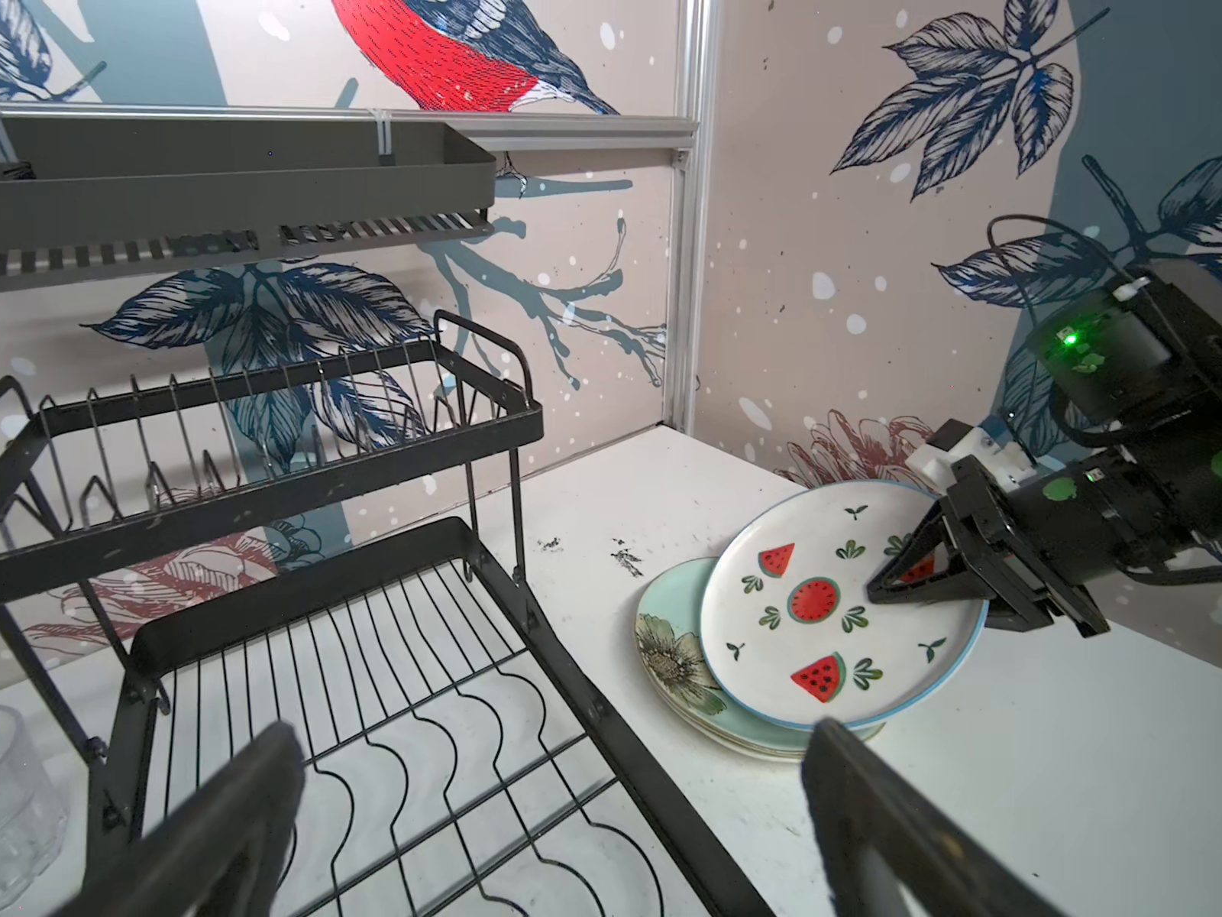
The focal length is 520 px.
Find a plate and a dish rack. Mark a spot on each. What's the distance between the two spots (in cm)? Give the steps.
Plate: at (813, 654), depth ≈ 37.5 cm
Dish rack: at (486, 788), depth ≈ 35.1 cm
Offset in the image plane ≈ 24.7 cm
Depth offset = 37.5 − 35.1 = 2.4 cm
Distance = √(offset in the image plane² + depth offset²) = √(24.7² + 2.4²) = 24.8 cm
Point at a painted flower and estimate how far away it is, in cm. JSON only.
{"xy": [675, 663], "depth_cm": 42.1}
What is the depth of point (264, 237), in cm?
37.6
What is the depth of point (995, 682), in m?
0.414
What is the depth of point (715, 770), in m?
0.365
